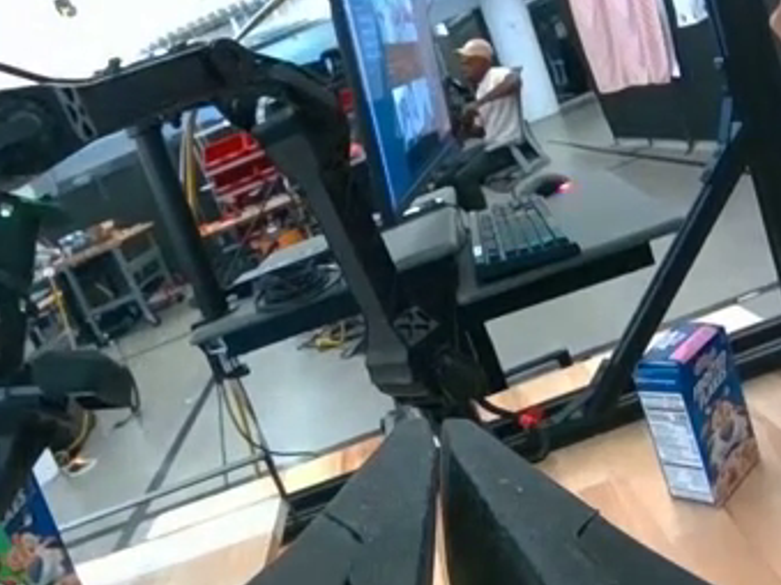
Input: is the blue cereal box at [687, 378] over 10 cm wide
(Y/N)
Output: N
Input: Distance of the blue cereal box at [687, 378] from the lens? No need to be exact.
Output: Approx. 54 cm
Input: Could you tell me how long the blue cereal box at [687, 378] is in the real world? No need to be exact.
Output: Approx. 14 cm
